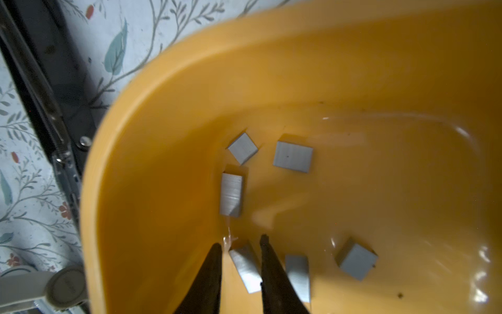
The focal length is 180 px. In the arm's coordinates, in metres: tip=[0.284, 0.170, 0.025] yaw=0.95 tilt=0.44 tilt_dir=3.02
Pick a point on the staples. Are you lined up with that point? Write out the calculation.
Staples: pixel (246, 269)
Going straight down, the gripper lands at: (243, 242)
Gap right in the image ≈ 0.002 m
Gap up in the image ≈ -0.015 m
Image right, in the arm's axes = (cos(yaw), sin(yaw)) = (cos(0.95), sin(0.95)) = (0.582, 0.813)
Image up, in the arm's axes = (-sin(yaw), cos(yaw)) = (-0.813, 0.582)
Move = gap right × image right + gap up × image up = 0.002 × (0.582, 0.813) + (-0.015) × (-0.813, 0.582) = (0.013, -0.007) m
Goal = tip + move = (0.284, 0.170) + (0.013, -0.007) = (0.297, 0.163) m
Distance to move = √(0.013² + (-0.007)²) = 0.015 m
Lined up (within 0.02 m)? 0.015 < 0.02, so yes
